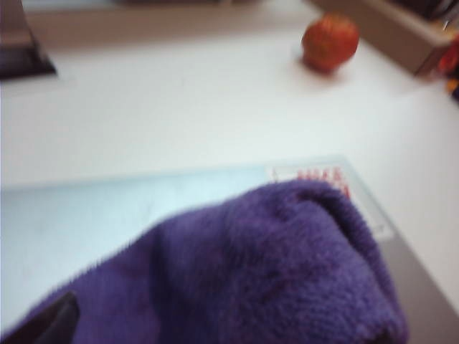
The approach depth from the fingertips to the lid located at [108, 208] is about 12 centimeters.
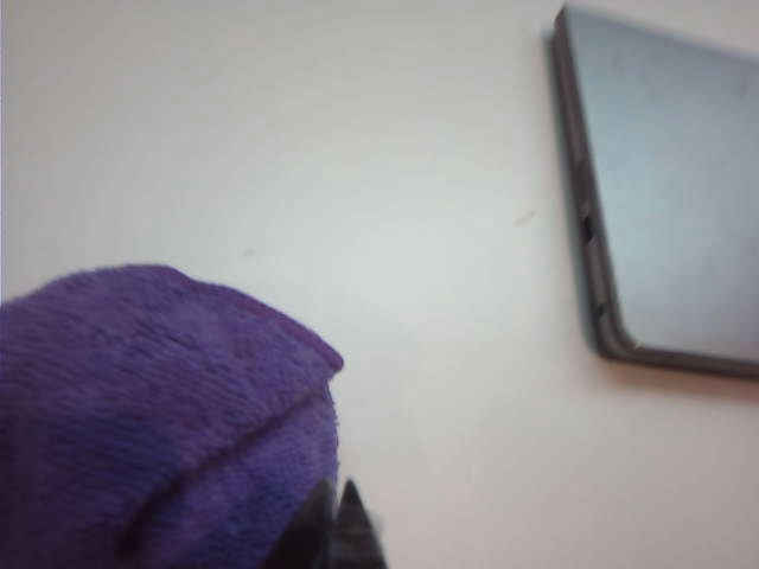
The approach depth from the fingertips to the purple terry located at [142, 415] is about 3 centimeters.
